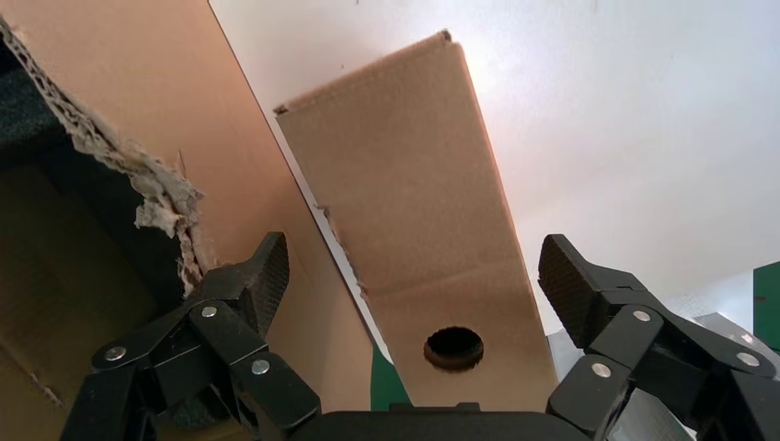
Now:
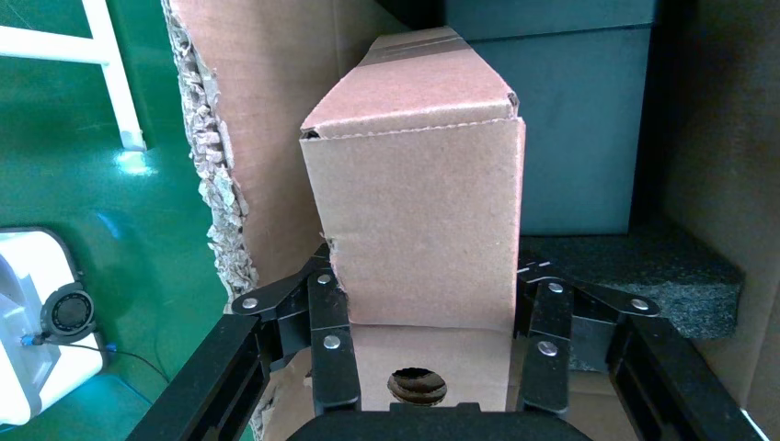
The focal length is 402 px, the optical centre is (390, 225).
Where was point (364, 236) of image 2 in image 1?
moved
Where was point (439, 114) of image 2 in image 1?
moved
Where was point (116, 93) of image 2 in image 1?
out of view
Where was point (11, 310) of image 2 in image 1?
out of view
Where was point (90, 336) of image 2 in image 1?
out of view
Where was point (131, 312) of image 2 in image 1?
out of view
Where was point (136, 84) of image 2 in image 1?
out of view
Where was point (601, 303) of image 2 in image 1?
on the gripper
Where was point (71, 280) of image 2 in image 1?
out of view
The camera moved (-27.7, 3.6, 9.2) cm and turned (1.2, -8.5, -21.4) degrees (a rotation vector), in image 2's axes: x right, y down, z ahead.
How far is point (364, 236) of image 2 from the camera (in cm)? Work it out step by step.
Same point in image 1: it moved, so can't triangulate
Estimated depth ≈ 12.0 cm
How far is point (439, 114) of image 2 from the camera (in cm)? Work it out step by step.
Same point in image 1: it moved, so can't triangulate
Estimated depth ≈ 10.2 cm
